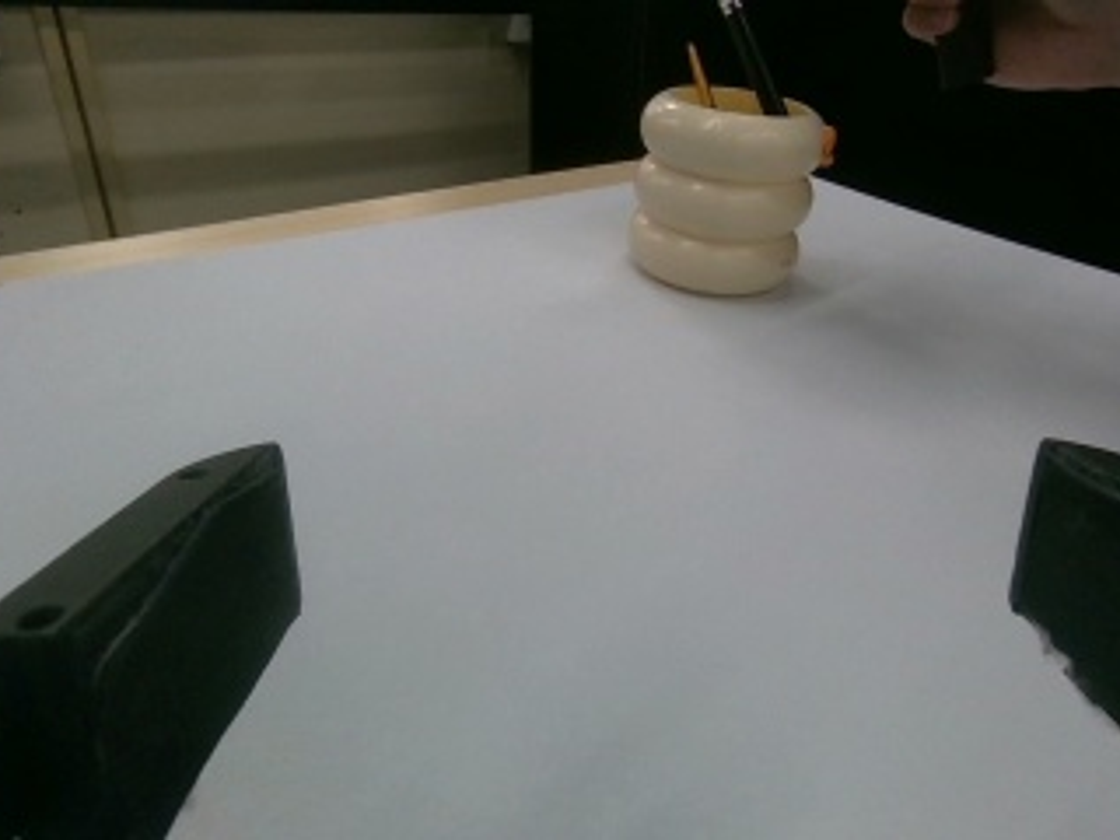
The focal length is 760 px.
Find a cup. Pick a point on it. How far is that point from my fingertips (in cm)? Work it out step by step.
Where the fingertips would meet: pixel (642, 471), depth ≈ 11.4 cm
Cup: pixel (722, 190), depth ≈ 40.0 cm
Forward = object depth − fingertip depth = 40.0 − 11.4 = 28.6 cm
Right of the fingertips ≈ 6.7 cm
Down from the fingertips ≈ -12.9 cm
Straight-line distance = √(forward² + right² + down²) = √(28.6² + 6.7² + (-12.9)²) = 32.1 cm
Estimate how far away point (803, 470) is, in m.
0.300
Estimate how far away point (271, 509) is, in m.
0.080
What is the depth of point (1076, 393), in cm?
37.7
